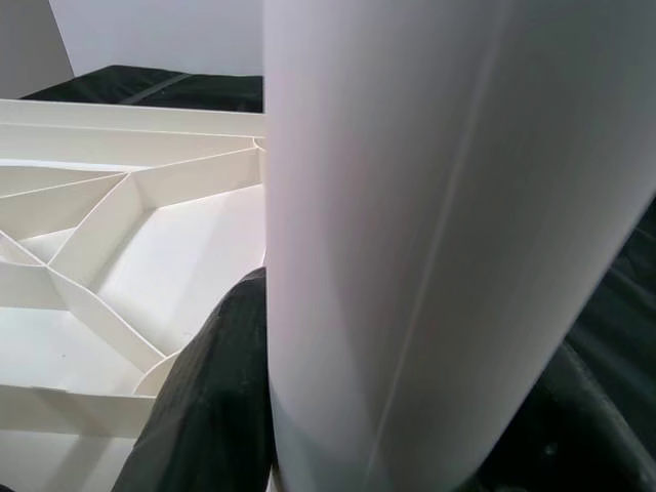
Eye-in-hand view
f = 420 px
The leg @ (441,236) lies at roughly 5 centimetres from the camera.
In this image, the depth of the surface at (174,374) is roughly 6 centimetres.
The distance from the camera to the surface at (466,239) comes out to 5 centimetres.
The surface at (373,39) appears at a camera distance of 4 centimetres.
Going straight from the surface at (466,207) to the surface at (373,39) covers 2 centimetres.
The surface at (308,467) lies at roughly 6 centimetres from the camera.
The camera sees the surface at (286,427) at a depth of 6 centimetres.
